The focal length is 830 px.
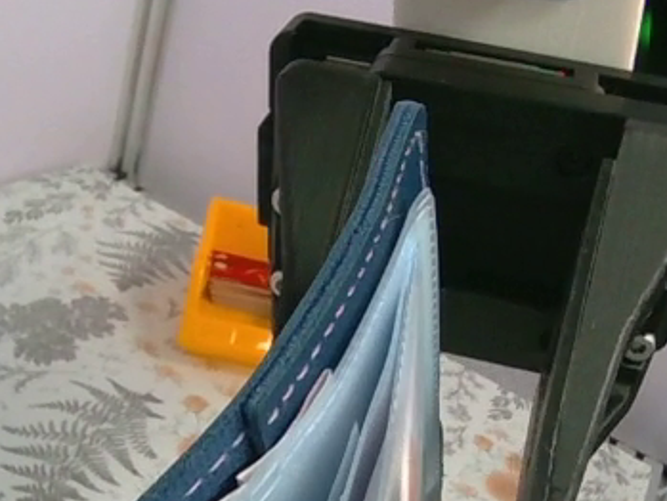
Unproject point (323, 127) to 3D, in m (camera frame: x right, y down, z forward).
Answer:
(-0.001, -0.022, 0.154)

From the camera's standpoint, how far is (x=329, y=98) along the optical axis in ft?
0.516

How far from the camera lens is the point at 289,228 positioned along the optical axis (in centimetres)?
14.2

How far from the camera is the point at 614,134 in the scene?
0.518ft

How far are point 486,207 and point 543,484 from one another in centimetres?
7.3

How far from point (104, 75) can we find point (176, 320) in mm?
335

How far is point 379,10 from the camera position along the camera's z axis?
0.849m

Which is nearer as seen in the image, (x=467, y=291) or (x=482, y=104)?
(x=482, y=104)

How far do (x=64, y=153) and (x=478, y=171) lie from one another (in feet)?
2.788

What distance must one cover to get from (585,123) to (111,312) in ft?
2.078

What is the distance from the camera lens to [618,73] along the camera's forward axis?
0.563 ft

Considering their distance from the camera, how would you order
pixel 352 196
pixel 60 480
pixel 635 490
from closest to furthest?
pixel 352 196 → pixel 60 480 → pixel 635 490

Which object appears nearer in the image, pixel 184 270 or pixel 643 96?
pixel 643 96

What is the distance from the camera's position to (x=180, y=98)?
98.2 centimetres

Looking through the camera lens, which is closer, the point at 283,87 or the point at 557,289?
the point at 283,87

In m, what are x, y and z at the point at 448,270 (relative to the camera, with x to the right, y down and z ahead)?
(0.026, 0.005, 0.187)

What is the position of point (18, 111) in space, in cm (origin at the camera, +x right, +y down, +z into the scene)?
(-31.2, -13.6, 86.2)

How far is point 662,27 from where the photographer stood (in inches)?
9.45

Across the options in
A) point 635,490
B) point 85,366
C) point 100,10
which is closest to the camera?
point 85,366

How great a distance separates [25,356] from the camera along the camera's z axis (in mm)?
655

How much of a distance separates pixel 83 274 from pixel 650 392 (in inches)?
22.61

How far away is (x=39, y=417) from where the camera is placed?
598 millimetres

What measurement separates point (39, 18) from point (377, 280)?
81.5cm
